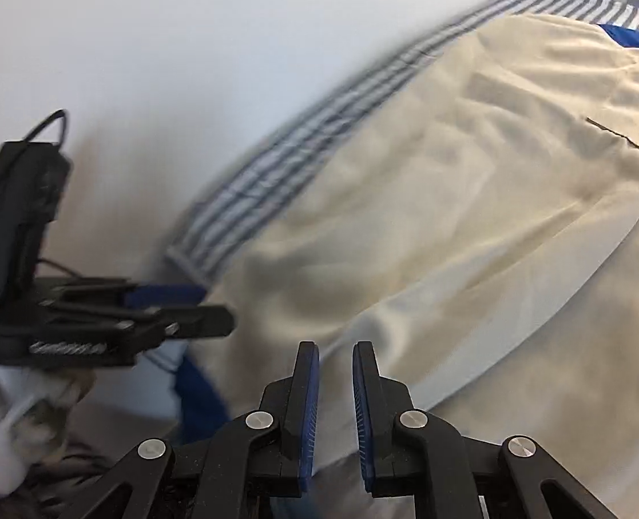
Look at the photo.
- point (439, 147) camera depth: 21.5 cm
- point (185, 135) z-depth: 28.4 cm
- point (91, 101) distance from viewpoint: 21.3 cm
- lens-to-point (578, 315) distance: 14.2 cm
